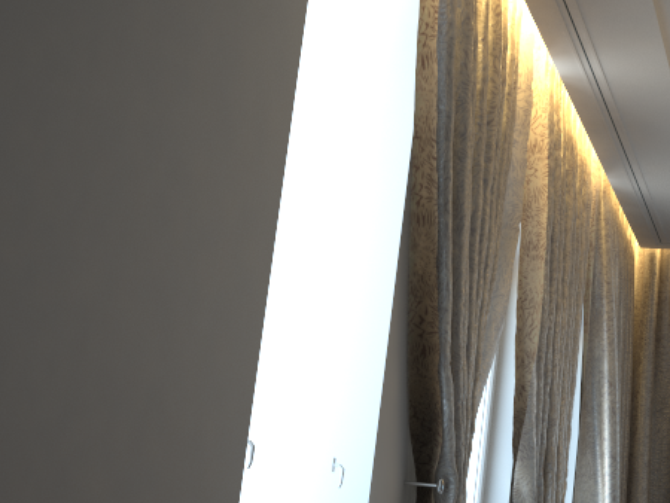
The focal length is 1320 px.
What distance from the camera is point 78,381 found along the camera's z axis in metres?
3.44

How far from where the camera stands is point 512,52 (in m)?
7.30

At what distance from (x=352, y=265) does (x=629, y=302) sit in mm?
5913

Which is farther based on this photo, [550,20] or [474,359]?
[550,20]

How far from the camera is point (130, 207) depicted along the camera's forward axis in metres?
3.66

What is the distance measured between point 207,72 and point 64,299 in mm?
1005

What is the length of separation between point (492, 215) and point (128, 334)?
3450 mm

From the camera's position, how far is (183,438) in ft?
13.2

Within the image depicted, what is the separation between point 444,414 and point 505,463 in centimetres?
246

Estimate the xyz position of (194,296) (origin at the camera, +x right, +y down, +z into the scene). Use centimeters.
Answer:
(-42, 14, 404)

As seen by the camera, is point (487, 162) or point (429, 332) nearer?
point (429, 332)

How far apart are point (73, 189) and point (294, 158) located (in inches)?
112

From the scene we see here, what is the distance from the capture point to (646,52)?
7.50 meters

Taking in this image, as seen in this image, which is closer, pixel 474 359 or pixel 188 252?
pixel 188 252

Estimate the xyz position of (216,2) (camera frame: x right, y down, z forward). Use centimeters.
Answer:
(-36, -76, 410)

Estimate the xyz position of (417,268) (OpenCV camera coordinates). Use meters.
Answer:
(0.38, 0.08, 6.00)

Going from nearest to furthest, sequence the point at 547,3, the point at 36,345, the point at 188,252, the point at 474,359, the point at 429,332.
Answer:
the point at 36,345
the point at 188,252
the point at 429,332
the point at 474,359
the point at 547,3

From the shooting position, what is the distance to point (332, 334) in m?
5.92

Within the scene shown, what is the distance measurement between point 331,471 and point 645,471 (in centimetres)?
675

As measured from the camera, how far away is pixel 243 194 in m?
4.34

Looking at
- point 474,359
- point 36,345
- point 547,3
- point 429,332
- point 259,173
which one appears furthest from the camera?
point 547,3

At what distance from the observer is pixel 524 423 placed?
26.5 ft

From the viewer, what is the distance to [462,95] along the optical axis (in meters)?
6.23
